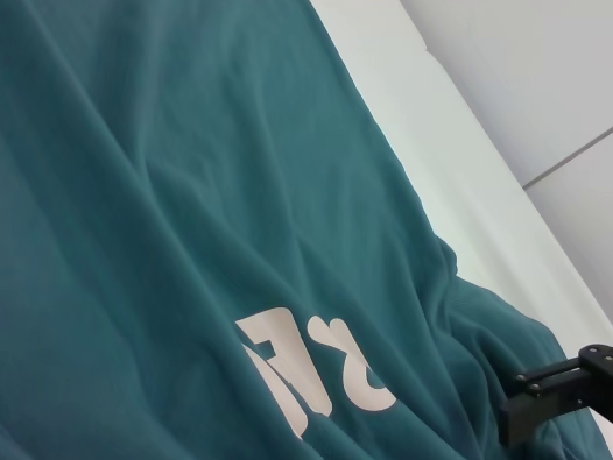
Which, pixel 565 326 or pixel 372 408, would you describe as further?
pixel 565 326

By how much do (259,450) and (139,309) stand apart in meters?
0.064

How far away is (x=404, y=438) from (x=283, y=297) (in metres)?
0.093

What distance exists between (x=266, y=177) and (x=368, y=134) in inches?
6.89

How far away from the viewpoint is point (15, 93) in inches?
10.44

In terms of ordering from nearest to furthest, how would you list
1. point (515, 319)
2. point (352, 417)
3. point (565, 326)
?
point (352, 417) → point (515, 319) → point (565, 326)

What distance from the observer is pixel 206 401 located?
24.3 centimetres

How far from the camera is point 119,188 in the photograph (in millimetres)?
264

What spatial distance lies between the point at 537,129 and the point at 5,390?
756 millimetres

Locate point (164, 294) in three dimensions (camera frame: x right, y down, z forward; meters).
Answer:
(-0.050, 0.023, 0.249)

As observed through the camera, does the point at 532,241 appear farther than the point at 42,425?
Yes

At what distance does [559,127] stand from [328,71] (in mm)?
398

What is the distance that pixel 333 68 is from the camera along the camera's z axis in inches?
22.01

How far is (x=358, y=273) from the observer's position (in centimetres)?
39.7

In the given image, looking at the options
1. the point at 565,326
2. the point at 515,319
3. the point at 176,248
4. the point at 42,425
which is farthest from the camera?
the point at 565,326

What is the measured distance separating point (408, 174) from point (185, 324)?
0.345 m

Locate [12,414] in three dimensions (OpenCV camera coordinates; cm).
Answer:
(-8.0, 5.0, 19.5)

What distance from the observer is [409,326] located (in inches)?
15.37

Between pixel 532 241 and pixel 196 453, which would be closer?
pixel 196 453

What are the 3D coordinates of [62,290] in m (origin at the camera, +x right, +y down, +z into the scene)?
(-0.079, 0.020, 0.232)

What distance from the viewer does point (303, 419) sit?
28.5cm

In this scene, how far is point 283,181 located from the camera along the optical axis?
386mm

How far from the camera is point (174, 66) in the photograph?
0.374m
